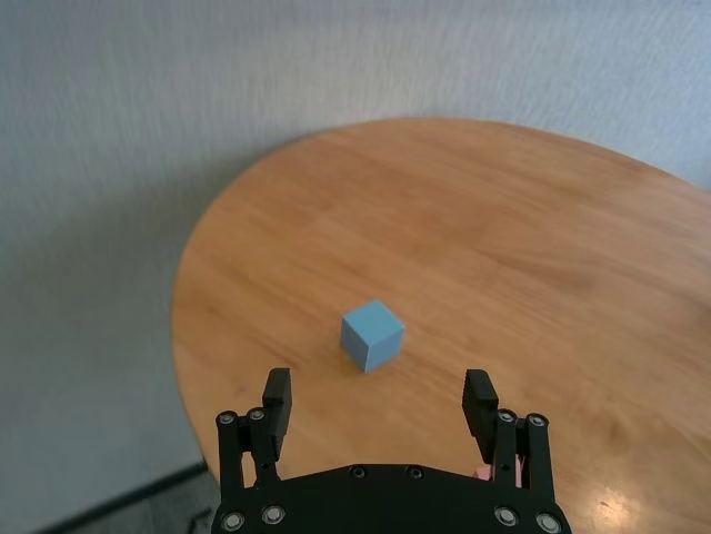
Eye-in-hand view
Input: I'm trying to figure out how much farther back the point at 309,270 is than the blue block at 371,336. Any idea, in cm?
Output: 8.3 cm
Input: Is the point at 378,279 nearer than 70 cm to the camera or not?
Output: yes
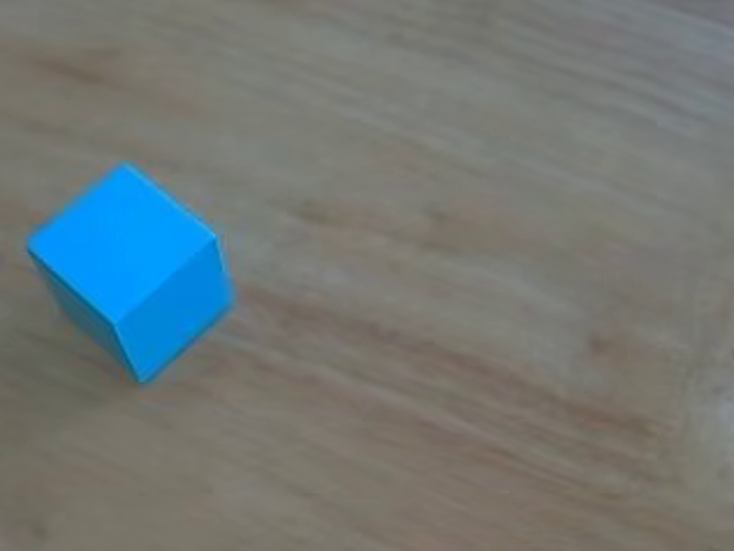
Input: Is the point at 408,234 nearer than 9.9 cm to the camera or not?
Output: no
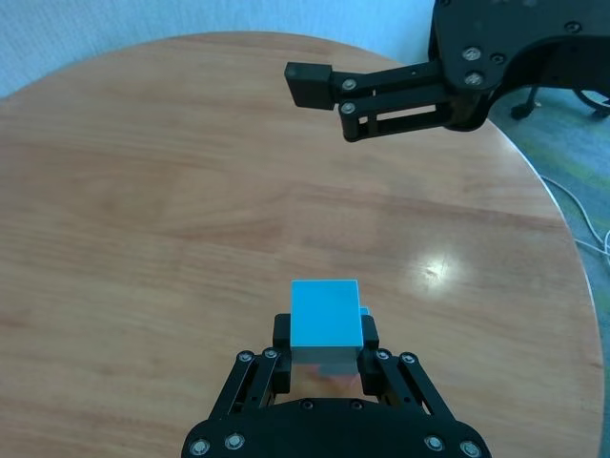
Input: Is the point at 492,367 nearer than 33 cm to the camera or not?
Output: yes
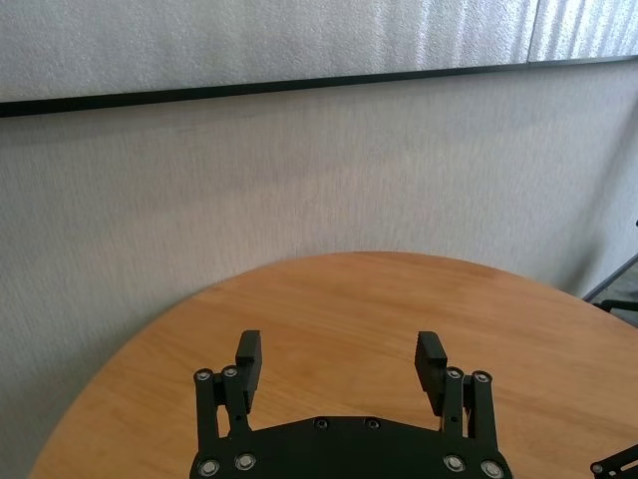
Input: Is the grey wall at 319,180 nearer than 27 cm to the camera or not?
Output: no
